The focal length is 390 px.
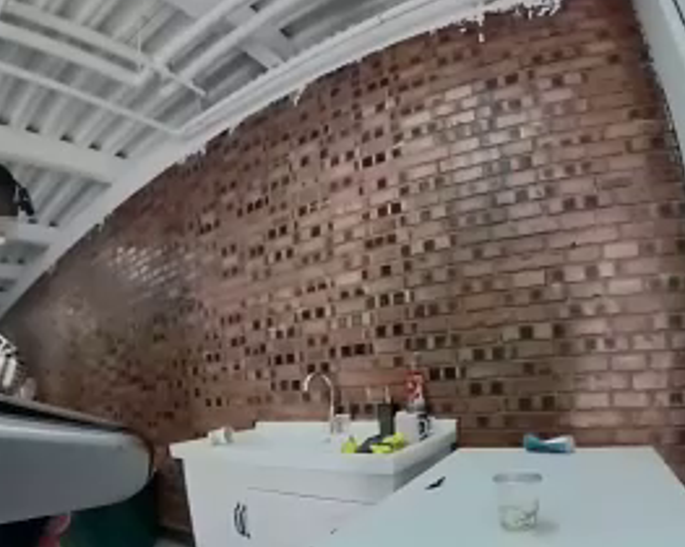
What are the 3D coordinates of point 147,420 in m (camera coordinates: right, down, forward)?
(-1.379, 0.923, 2.508)

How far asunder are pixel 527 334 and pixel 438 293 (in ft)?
1.199

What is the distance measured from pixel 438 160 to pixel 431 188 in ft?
0.400

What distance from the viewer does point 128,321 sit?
2826 mm

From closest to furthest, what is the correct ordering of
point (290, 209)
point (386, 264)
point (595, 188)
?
point (595, 188) < point (386, 264) < point (290, 209)

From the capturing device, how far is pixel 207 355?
2.182m

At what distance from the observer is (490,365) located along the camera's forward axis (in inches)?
49.68

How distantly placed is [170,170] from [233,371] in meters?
1.572

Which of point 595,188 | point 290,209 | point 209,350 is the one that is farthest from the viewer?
point 209,350

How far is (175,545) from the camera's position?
2.151 m

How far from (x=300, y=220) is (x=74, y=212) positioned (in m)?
3.379

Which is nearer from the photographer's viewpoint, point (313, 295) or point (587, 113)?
point (587, 113)

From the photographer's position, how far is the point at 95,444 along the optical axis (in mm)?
120

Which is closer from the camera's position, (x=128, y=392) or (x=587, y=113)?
(x=587, y=113)

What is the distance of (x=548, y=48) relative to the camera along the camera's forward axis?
55.41 inches

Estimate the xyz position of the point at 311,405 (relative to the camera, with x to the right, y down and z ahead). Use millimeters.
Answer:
(-151, 570, 1685)

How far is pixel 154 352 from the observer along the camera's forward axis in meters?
2.537

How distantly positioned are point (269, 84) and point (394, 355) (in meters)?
1.609

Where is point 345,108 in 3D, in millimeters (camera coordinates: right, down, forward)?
(-2, -784, 1928)

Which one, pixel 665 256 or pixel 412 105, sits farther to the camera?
pixel 412 105

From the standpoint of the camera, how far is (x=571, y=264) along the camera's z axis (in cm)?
118.3

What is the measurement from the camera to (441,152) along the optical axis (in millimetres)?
1567

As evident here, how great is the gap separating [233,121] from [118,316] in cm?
166.3
